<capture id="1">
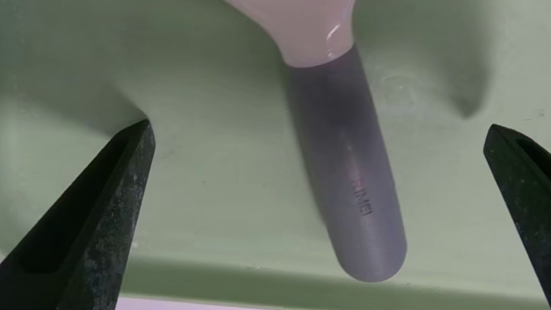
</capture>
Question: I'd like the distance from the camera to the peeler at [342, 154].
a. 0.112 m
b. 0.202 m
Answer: a

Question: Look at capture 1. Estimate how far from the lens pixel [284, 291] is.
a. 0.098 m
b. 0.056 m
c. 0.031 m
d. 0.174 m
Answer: d

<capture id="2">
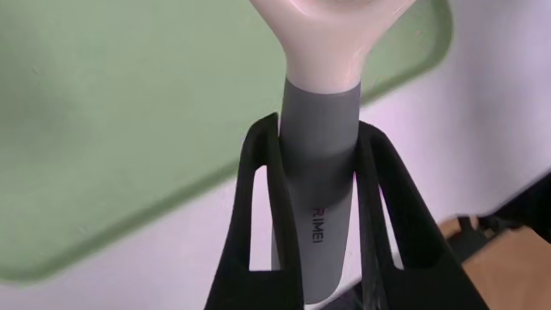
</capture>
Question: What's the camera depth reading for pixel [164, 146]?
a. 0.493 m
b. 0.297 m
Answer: b

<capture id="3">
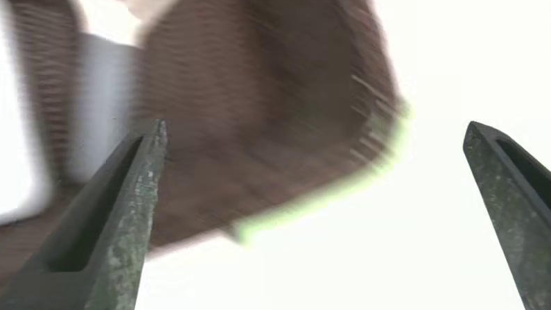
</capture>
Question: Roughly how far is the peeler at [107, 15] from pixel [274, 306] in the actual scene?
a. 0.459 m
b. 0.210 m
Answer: b

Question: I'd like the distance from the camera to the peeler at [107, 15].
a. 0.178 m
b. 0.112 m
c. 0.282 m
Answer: c

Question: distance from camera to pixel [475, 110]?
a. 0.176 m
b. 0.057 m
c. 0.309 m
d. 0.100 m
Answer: c

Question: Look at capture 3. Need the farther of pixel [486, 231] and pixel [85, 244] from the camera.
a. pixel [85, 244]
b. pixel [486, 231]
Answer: b

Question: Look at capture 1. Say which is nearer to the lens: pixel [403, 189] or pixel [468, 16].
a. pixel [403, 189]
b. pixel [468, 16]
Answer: b

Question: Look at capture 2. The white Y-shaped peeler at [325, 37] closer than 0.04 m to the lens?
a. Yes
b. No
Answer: b

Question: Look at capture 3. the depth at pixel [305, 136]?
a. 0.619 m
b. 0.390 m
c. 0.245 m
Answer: c

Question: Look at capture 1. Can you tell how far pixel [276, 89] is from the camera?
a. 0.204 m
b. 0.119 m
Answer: b

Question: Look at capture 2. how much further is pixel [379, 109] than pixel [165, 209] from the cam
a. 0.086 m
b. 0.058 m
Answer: b

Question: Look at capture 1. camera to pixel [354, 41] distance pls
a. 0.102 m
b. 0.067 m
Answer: a

